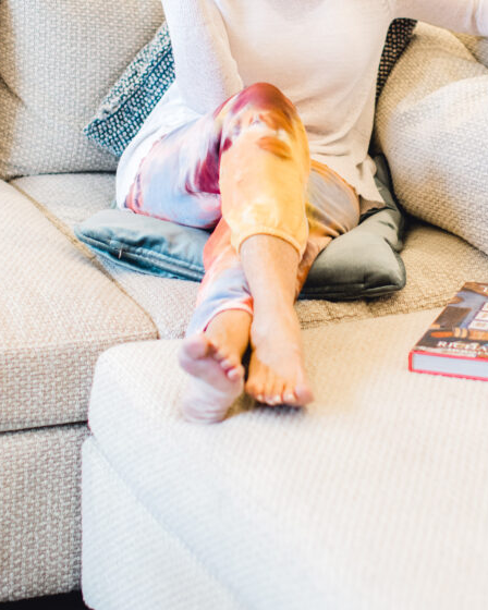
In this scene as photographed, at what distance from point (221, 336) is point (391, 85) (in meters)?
0.84

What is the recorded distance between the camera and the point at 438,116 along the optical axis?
87.3 inches

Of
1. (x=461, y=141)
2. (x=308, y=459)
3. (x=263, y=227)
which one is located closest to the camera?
(x=308, y=459)

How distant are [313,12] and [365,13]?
0.30 ft

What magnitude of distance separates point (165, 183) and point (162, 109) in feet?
0.71

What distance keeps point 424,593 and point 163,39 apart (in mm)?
1338

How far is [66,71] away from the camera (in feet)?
7.99

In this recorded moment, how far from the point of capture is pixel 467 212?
2139mm

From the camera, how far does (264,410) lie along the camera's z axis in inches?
64.7

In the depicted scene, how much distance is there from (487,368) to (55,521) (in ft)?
2.06

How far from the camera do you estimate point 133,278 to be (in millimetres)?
2060

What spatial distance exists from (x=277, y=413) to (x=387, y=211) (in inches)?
26.8

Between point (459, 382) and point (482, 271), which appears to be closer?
point (459, 382)

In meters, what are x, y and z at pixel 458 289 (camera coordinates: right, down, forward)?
(0.31, -0.02, 2.07)

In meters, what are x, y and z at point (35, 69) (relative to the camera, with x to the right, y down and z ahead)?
(-0.35, -0.40, 2.45)

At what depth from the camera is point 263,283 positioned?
5.82 feet

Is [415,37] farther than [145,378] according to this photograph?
Yes

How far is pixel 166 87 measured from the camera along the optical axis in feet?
7.71

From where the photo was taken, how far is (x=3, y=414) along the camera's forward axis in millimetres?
1869

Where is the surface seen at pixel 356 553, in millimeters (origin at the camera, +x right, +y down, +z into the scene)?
(106, 233, 1348)

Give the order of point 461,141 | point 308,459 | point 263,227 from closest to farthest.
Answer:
point 308,459
point 263,227
point 461,141

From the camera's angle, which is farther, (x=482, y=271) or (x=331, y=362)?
(x=482, y=271)

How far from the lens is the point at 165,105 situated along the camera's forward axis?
2300mm
